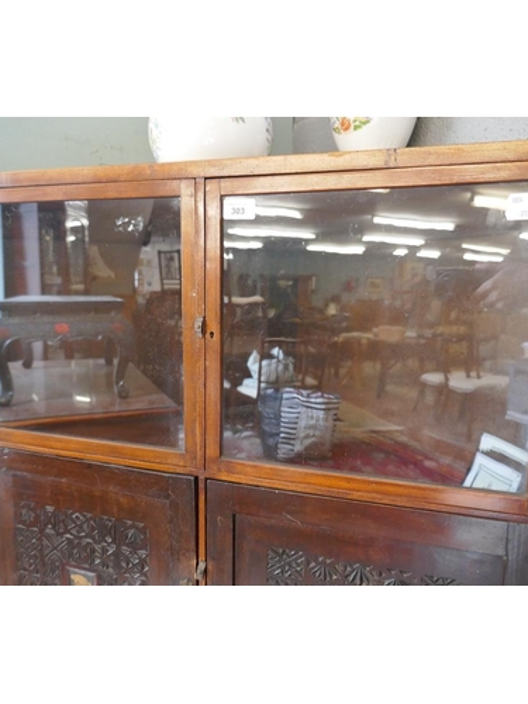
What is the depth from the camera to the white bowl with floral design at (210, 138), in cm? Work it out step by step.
Edges: (148, 141), (273, 132)
True size across the view ~ 26.0 cm
Size in the image = sqrt((273 - 148)**2 + (141 - 132)**2) = 125 px
Focal length ~ 440 px
Distance from the camera = focal length * true size / size in the image = 440 * 26.0 / 125 = 91.5 cm
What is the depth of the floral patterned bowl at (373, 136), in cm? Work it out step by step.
Edges: (332, 133), (412, 133)
True size across the view ~ 16.1 cm
Size in the image = 412 - 332 = 80 px
Distance from the camera = focal length * true size / size in the image = 440 * 16.1 / 80 = 88.6 cm
